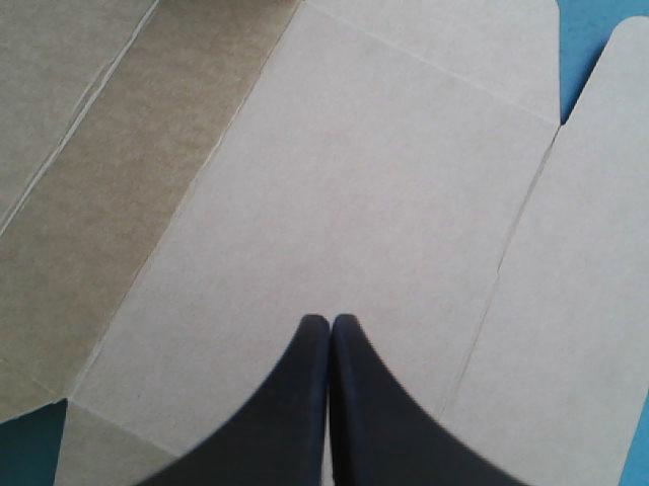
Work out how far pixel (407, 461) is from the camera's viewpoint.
0.064 m

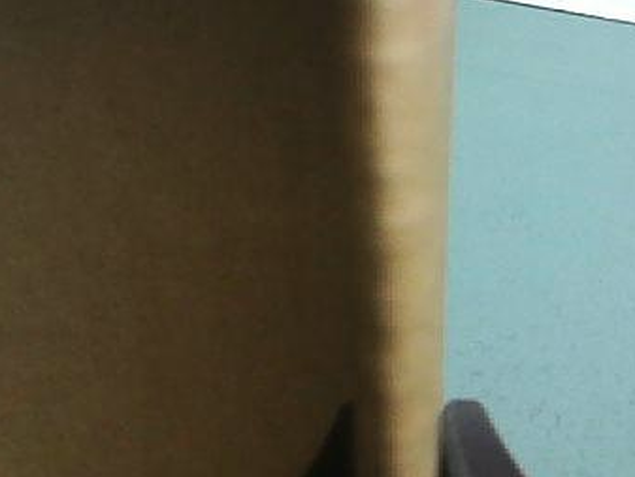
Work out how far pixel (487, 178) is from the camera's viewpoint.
0.454 m

